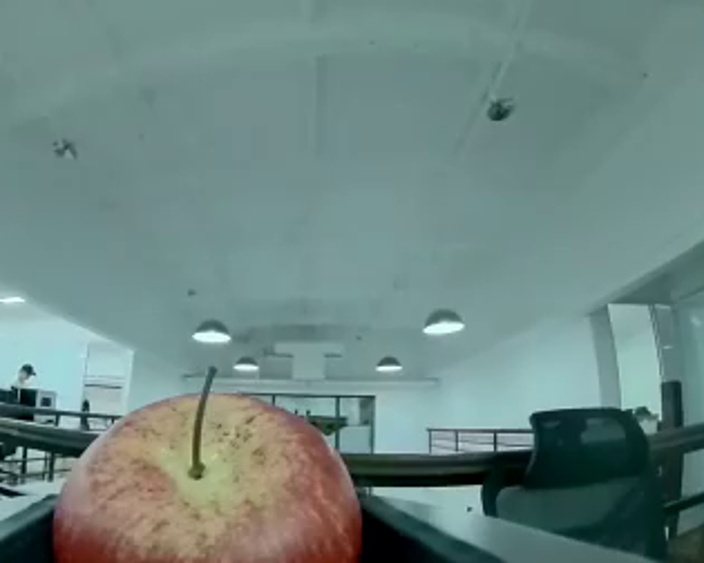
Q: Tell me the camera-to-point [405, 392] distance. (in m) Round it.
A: Its depth is about 6.9 m.
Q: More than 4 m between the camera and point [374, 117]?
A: No
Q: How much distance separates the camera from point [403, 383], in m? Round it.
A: Around 7.0 m.
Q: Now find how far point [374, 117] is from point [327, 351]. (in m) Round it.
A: Close to 4.4 m.
